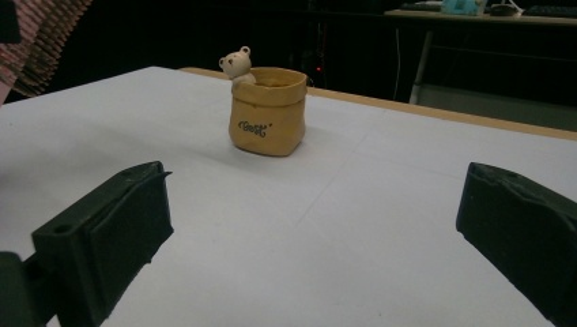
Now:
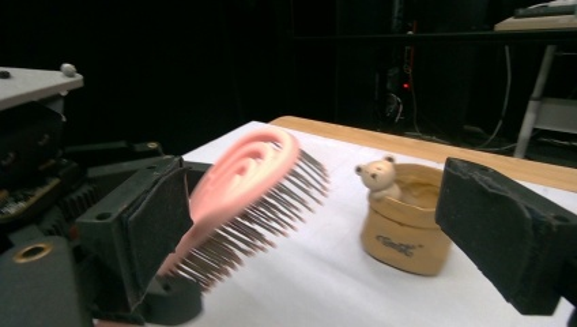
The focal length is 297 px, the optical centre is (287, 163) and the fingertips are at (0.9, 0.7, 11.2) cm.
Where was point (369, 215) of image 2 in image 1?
[233, 106]
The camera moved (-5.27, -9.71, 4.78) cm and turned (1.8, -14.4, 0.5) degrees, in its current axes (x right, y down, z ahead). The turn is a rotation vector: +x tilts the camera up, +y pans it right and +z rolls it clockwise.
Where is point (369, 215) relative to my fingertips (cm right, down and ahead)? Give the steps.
In image 1: (233, 106)
Lens distortion: small
With the camera's turn undone = (233, 106) rotated by (-1.8, 14.4, -0.5) degrees = (308, 117)
Shift in y = 117 - 215 = -98 px
Pixels from centre = 117 - 163 = -46 px
Depth = (focal length × move down - pixels from centre × move ahead) / shift = (297 × (-9.71) - (-46) × 4.78) / (-98) = (-2883.87 - (-219.88)) / (-98) = -2663.99 / (-98) = 27.2 cm
Right of the camera = (x - centre x) × depth / focal length = (369 - 287) × 27.2 / 297 = 7.5 cm
Down from the camera = (y - centre y) × depth / focal length = (215 - 163) × 27.2 / 297 = 4.8 cm
Offset = (right, down, depth) - fingertips = (7.5, 4.8, 27.2) - (0.9, 0.7, 11.2) = (6.6, 4.1, 16.0) cm
Between the fingers? no
